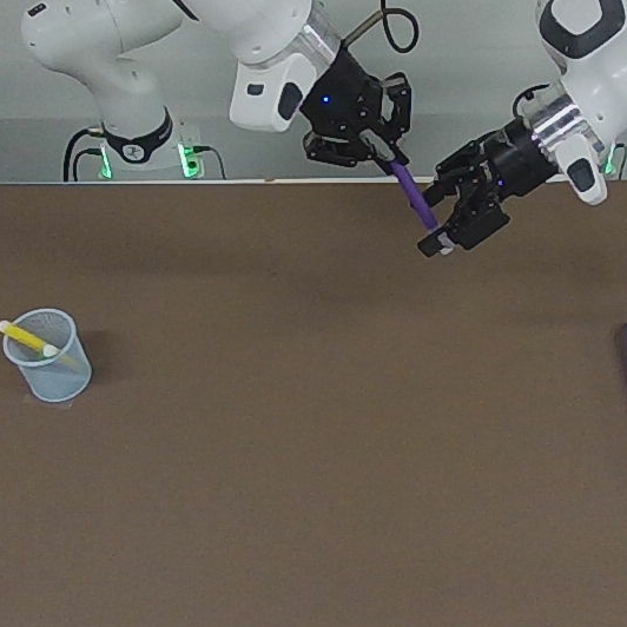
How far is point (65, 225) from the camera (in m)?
1.171
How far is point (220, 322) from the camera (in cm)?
107.1
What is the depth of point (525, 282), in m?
1.127
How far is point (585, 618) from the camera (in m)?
0.839
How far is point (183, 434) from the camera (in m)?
0.964
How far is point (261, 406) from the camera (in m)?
0.992
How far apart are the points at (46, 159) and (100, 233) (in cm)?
93.4
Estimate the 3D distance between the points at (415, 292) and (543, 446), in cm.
30.2
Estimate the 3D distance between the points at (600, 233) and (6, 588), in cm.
98.1
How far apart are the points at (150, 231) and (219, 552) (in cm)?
54.8
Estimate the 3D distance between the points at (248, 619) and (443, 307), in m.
0.516
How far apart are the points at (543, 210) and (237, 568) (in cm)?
74.8
